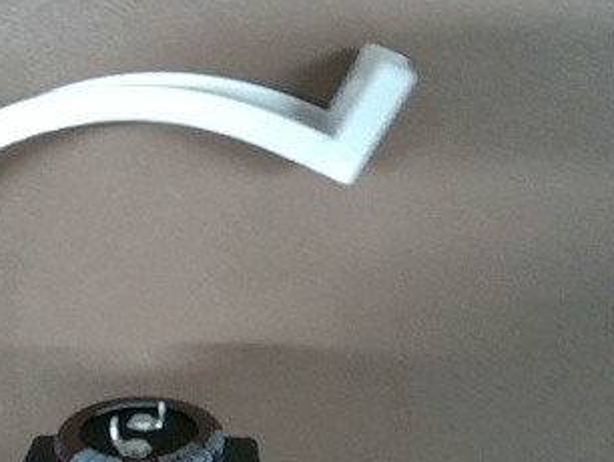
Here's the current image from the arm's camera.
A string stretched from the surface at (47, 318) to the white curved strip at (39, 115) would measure 6 centimeters.
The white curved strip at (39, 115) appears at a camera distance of 15 centimeters.
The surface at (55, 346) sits 19 centimeters from the camera.
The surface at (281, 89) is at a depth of 18 centimeters.
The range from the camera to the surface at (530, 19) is 18 centimeters.
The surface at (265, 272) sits 19 centimeters from the camera.
